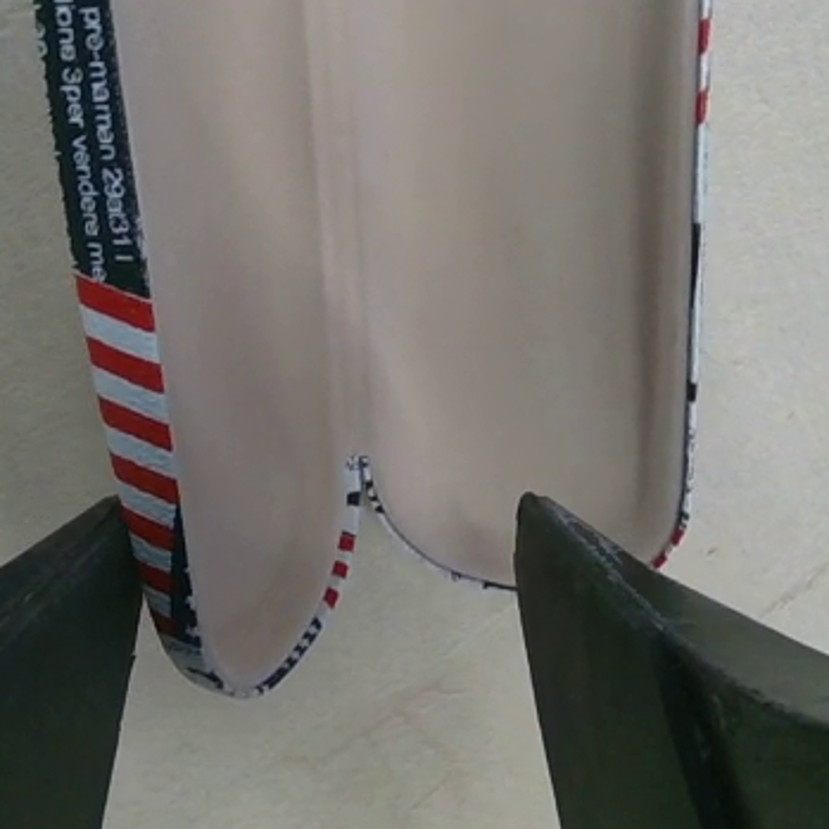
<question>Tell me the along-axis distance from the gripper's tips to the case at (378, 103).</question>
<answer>7 cm</answer>
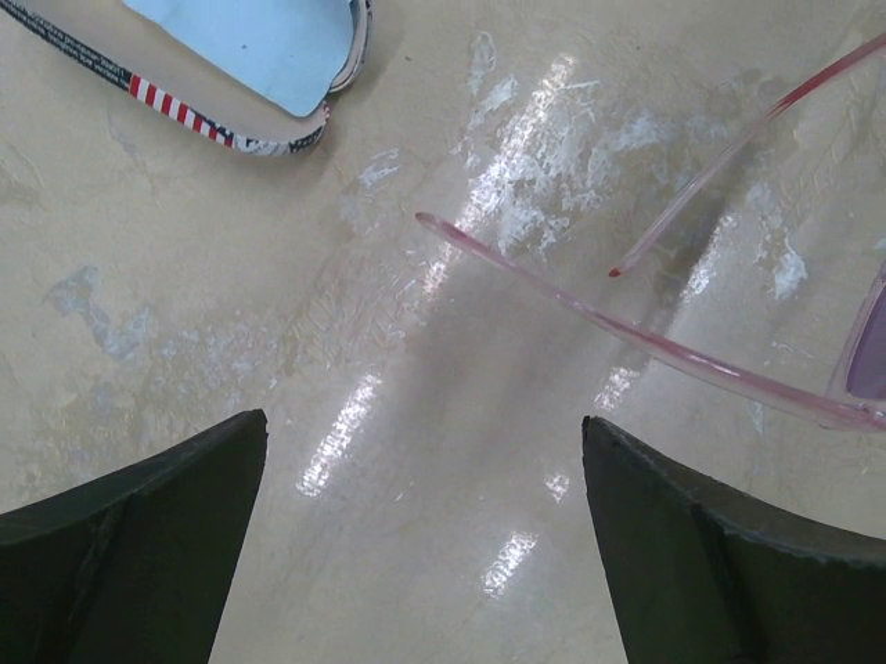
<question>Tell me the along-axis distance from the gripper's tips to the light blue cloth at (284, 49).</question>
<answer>20 cm</answer>
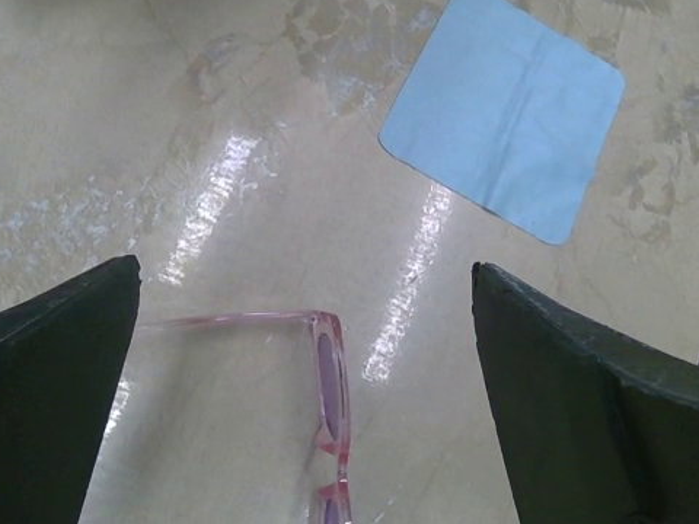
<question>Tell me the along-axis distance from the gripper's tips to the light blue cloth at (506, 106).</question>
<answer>20 cm</answer>
